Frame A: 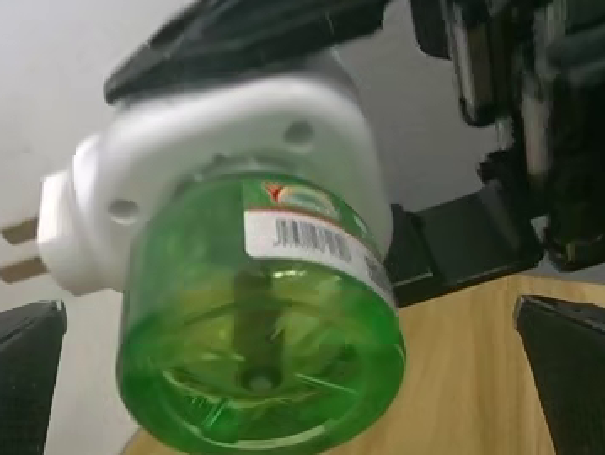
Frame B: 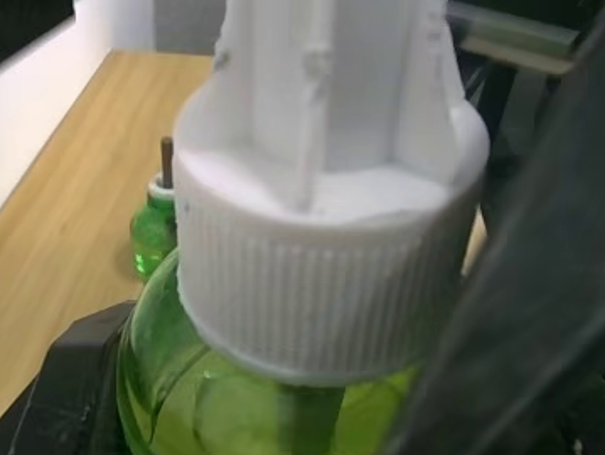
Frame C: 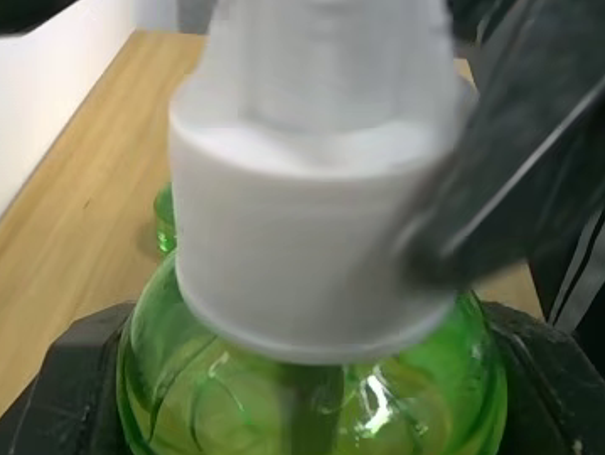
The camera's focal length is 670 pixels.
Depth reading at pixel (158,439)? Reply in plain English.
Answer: Maybe 65 mm.
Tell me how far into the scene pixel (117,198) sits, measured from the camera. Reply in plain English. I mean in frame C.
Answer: About 399 mm.
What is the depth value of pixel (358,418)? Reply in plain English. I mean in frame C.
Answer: About 63 mm.
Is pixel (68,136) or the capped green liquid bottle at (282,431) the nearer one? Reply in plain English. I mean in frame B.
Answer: the capped green liquid bottle at (282,431)
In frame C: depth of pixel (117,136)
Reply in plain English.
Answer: Pixel (117,136) sits about 461 mm away.
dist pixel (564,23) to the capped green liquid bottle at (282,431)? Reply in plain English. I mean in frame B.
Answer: Looks like 79 mm.
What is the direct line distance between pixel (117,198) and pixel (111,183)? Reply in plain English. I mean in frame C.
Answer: approx 18 mm
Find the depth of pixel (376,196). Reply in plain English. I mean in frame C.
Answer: 52 mm or so.
